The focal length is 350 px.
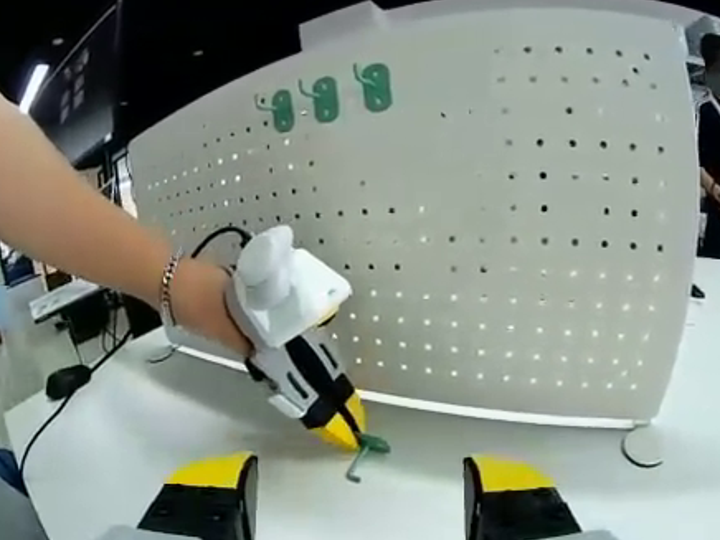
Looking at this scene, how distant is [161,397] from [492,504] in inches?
18.50

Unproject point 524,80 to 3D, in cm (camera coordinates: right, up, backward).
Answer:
(12.7, 14.9, -22.1)

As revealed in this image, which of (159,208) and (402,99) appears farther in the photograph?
(159,208)

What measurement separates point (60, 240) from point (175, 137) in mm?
265

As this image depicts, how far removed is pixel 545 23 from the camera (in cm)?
19.6

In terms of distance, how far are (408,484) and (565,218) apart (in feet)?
0.816

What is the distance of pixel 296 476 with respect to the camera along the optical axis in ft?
0.874

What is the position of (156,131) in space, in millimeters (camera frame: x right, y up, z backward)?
(-296, 210, -422)

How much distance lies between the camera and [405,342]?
33.4cm

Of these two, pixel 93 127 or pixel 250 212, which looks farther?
pixel 93 127

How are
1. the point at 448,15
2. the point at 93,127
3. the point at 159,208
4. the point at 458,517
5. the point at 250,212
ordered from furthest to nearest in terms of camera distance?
the point at 93,127
the point at 159,208
the point at 250,212
the point at 448,15
the point at 458,517

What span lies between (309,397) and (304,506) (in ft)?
0.308

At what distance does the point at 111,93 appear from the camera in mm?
518

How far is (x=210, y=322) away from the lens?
0.257 meters

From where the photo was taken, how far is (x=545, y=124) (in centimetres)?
22.4

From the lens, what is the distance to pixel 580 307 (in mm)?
249

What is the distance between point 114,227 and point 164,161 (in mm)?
254

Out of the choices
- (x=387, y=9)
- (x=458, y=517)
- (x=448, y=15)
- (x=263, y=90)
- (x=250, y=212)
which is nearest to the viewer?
(x=458, y=517)

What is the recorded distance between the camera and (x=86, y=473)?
244 mm

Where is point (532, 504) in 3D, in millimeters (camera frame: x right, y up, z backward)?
(43, -57, -64)

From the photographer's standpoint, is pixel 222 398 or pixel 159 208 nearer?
pixel 222 398

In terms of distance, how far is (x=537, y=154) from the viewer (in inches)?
9.23

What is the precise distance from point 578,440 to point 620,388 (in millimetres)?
62
